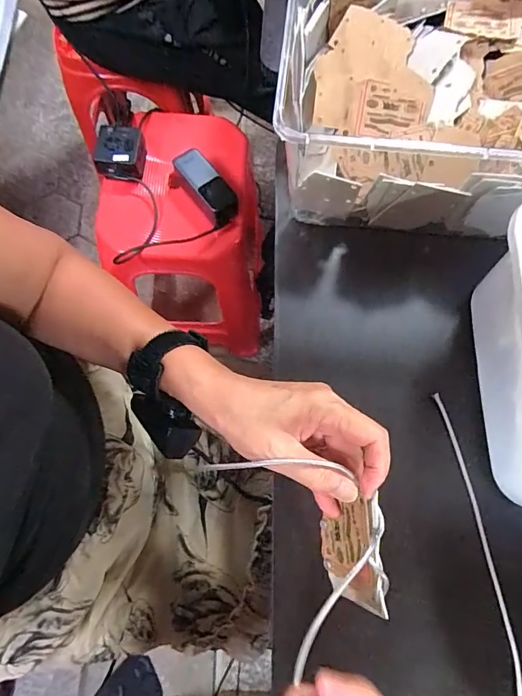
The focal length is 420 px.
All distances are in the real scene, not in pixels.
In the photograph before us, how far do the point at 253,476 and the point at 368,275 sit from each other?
10.38 inches

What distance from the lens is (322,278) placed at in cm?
42.4

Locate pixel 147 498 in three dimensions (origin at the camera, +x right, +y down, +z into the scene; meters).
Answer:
(-0.125, 0.166, 0.464)

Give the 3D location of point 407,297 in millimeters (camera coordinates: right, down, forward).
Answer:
(146, -50, 417)

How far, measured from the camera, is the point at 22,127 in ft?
4.481

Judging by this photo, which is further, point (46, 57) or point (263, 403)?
point (46, 57)

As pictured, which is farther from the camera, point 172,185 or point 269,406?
point 172,185

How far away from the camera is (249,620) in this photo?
17.94 inches

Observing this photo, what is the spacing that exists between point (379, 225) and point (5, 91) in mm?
1535

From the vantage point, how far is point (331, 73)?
40.7 centimetres

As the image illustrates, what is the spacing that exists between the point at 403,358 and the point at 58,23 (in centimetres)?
89.6

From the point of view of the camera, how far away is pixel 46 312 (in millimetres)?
347

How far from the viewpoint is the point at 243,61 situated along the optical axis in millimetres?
843

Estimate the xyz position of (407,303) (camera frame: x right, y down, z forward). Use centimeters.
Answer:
(14.5, -4.4, 41.5)

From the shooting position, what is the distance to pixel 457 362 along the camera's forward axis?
389 mm

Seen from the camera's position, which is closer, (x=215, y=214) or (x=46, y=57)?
(x=215, y=214)

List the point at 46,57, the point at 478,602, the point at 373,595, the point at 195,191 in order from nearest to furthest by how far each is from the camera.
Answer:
the point at 373,595 < the point at 478,602 < the point at 195,191 < the point at 46,57

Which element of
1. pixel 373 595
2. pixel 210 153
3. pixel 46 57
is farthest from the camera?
pixel 46 57

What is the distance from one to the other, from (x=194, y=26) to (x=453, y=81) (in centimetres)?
59.6

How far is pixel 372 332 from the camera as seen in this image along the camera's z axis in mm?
409

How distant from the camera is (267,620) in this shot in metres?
0.457

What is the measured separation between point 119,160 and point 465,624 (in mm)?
796

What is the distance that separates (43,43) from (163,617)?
180.4 cm
